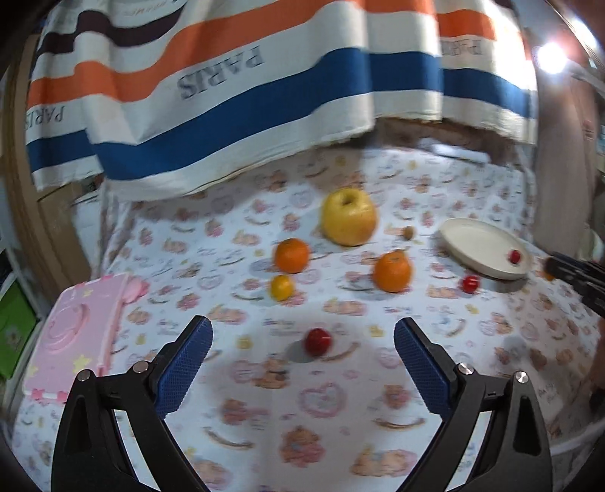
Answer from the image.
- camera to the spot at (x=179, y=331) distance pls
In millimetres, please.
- Looks like 221 millimetres.
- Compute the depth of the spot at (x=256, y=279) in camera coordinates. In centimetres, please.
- Looks like 30.0 centimetres.
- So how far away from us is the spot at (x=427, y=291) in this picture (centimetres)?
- Roughly 25.9 centimetres from the viewpoint.
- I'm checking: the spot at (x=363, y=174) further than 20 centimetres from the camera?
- Yes
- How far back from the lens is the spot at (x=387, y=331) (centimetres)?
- Around 21.3 centimetres.
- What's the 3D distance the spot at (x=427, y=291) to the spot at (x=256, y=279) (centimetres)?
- That's roughly 22.1 centimetres.
